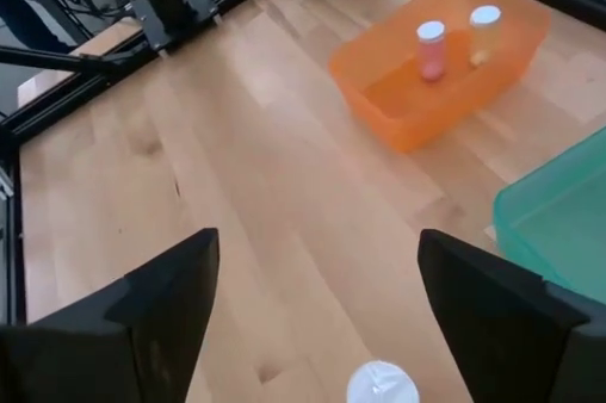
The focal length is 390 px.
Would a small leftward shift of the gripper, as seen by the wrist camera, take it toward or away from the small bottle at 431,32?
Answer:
away from
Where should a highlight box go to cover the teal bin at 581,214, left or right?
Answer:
right
